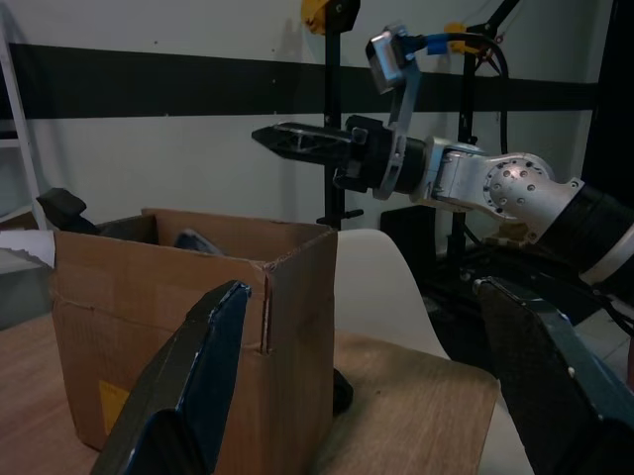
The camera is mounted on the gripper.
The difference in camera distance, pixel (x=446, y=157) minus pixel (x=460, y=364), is -0.162m.
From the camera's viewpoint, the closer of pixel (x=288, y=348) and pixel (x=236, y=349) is pixel (x=236, y=349).
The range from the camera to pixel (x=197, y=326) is 0.082m.
